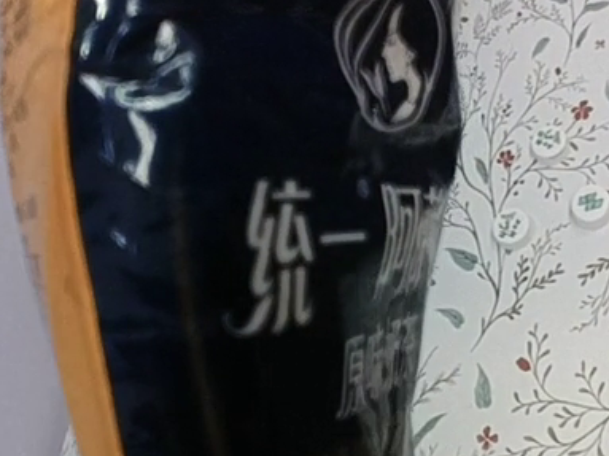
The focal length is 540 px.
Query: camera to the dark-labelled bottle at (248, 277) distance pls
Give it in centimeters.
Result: ~4.6 centimeters
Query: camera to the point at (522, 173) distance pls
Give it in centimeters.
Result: ~39.3 centimeters
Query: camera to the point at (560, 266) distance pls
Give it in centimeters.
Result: ~34.5 centimeters
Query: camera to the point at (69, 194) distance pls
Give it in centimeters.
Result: ~4.2 centimeters
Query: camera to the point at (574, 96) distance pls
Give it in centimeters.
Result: ~39.0 centimeters
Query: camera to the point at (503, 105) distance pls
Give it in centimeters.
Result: ~43.1 centimeters
